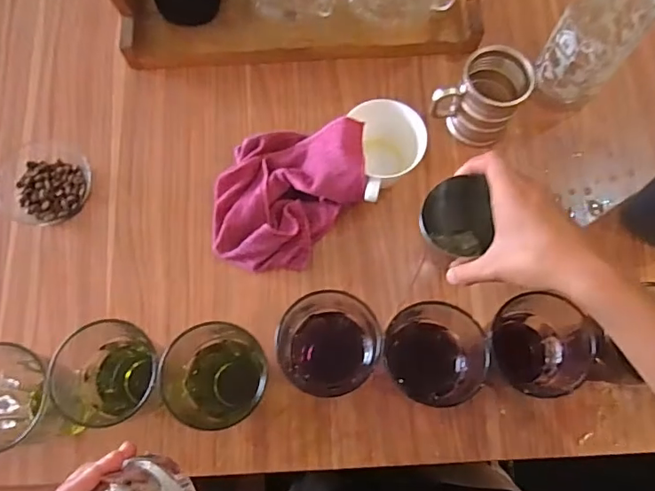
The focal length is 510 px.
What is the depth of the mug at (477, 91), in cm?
57.9
